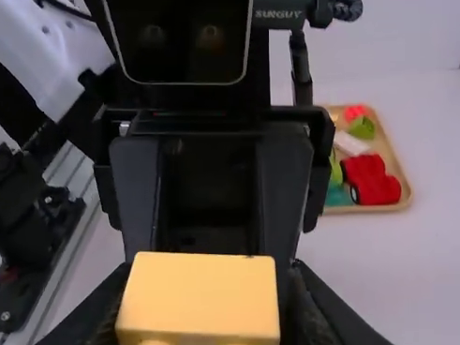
**Question:** What's the camera's distance to the brick?
**Answer:** 3 in

